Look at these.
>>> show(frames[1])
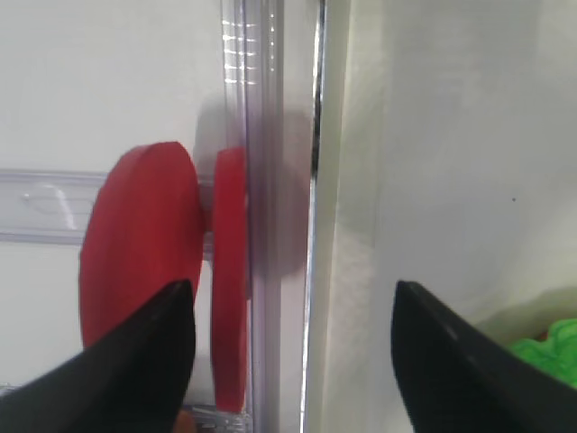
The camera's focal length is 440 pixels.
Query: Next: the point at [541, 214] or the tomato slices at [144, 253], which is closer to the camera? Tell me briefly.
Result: The tomato slices at [144, 253] is closest.
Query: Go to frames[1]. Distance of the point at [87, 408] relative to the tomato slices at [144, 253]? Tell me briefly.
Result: My estimate is 0.064 metres.
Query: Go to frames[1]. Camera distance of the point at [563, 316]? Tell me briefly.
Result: The depth is 0.190 metres.
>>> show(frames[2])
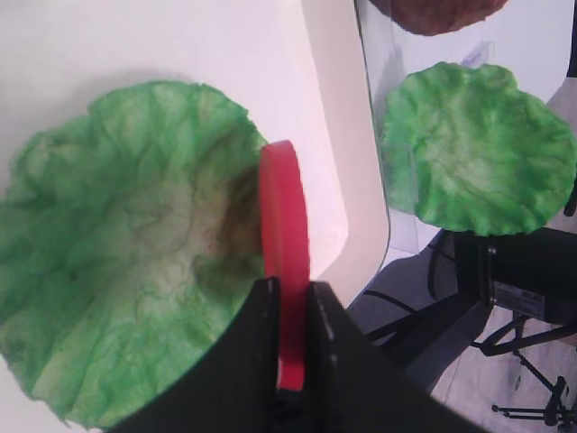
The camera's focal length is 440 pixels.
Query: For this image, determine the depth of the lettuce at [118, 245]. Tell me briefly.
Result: The lettuce at [118, 245] sits about 0.145 metres away.
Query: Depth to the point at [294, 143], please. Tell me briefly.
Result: Close to 0.224 metres.
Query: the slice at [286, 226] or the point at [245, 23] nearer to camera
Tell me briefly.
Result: The slice at [286, 226] is nearer.
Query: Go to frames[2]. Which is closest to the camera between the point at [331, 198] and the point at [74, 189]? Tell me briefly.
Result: The point at [74, 189] is nearer.
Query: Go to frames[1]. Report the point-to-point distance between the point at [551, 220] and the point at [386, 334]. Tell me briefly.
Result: 0.084 metres
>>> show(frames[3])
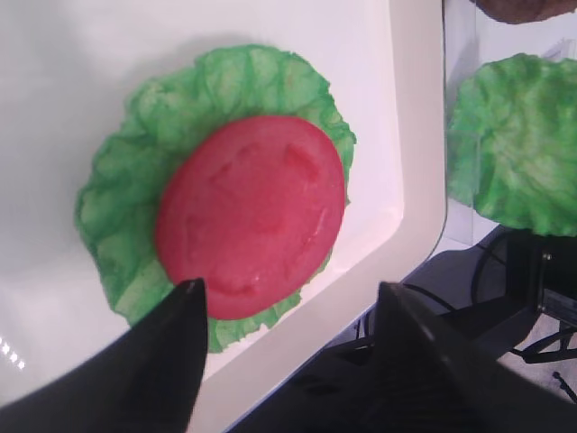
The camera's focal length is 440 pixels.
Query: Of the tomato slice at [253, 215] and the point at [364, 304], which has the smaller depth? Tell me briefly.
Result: The tomato slice at [253, 215] is closer to the camera.
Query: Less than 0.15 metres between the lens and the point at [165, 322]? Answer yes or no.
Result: Yes
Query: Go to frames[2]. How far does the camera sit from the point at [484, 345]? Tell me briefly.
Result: The depth is 0.507 metres.
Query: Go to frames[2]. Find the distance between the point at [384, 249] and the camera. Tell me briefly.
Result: Close to 0.267 metres.
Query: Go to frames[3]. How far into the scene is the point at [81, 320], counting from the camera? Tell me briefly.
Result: 0.170 metres from the camera.
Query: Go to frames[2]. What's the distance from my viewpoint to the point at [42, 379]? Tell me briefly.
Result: Somewhere near 0.135 metres.
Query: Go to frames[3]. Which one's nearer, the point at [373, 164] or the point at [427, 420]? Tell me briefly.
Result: The point at [427, 420] is closest.
